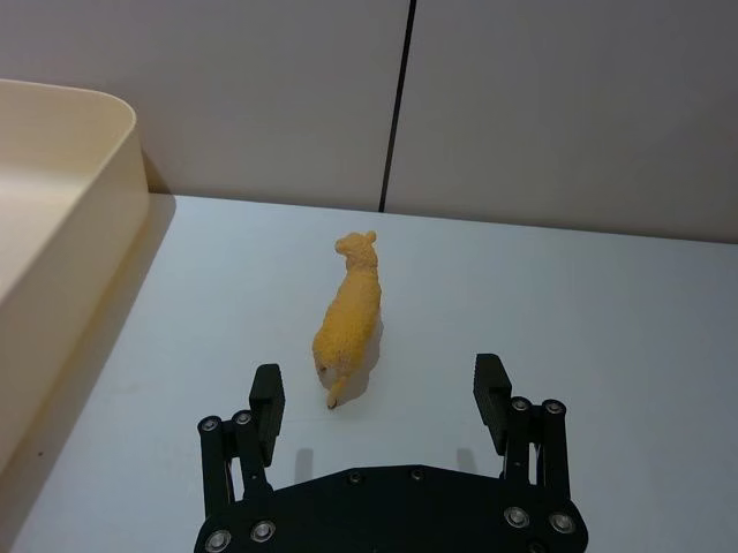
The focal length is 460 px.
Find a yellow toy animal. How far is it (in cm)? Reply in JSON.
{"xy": [348, 317], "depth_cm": 24.1}
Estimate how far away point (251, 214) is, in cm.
37.2
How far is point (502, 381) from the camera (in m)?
0.162
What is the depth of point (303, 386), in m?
0.274
